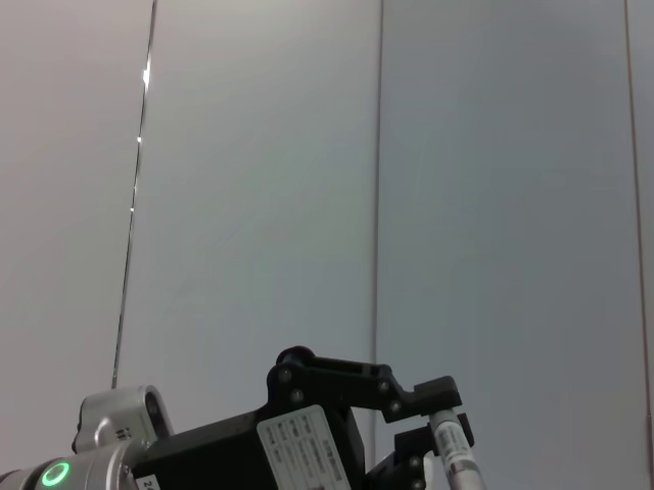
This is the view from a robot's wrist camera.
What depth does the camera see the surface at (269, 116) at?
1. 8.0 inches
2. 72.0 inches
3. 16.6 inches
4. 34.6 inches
4

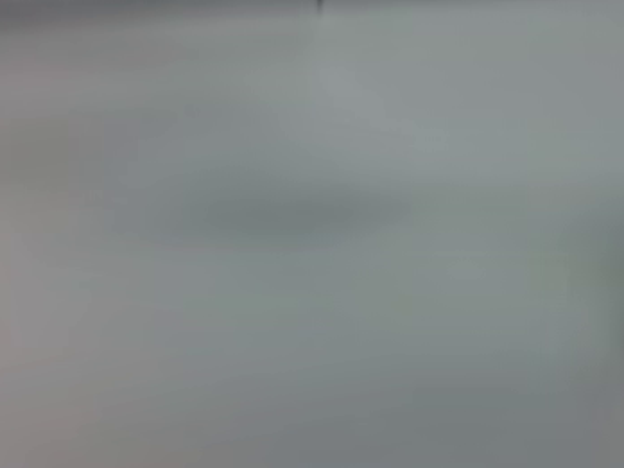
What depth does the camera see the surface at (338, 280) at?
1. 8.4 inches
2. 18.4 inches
2

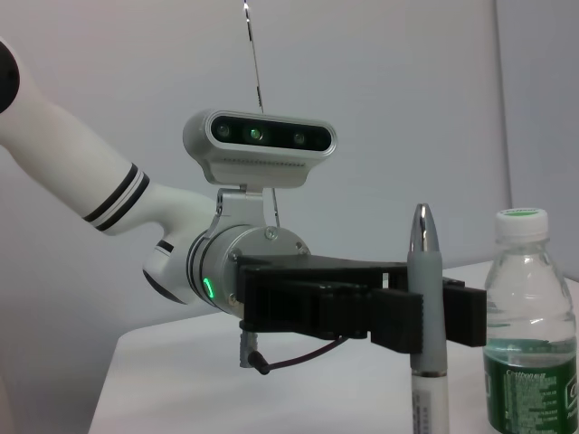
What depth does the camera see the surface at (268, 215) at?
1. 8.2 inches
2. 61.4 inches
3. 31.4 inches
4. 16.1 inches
3

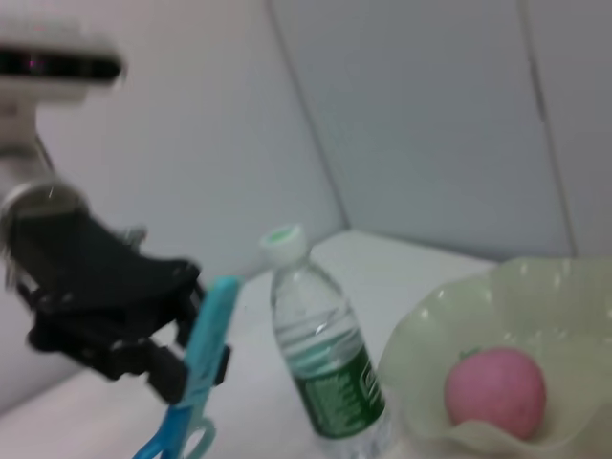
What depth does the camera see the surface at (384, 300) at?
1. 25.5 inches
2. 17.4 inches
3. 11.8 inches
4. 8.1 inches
1

